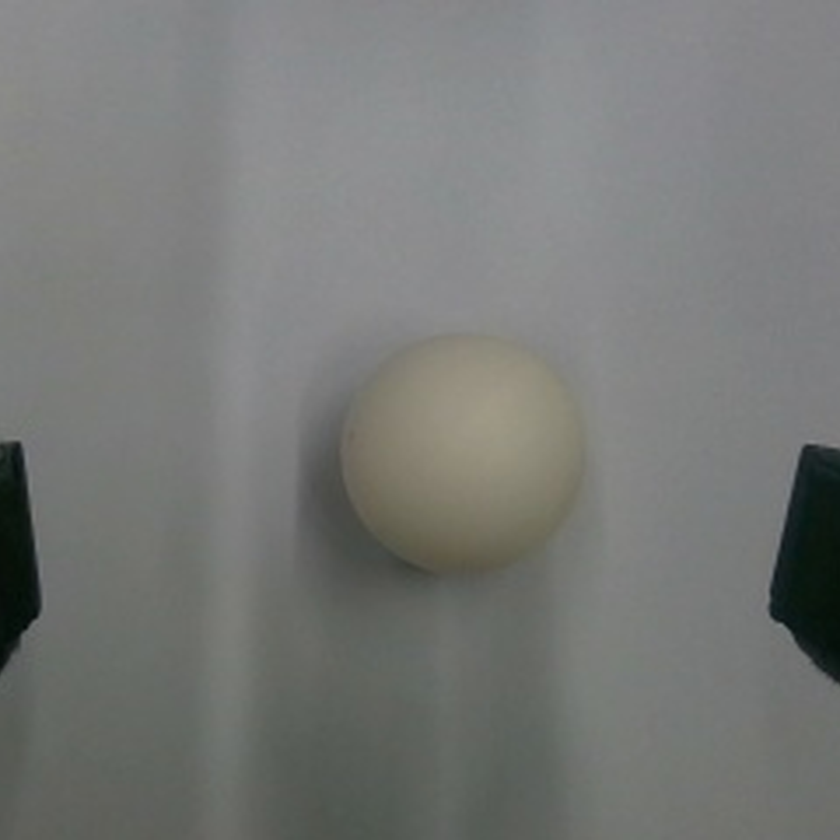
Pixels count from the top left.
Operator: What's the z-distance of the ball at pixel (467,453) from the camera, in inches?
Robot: Around 4.3 in.
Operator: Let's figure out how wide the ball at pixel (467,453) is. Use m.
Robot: Something like 0.037 m.
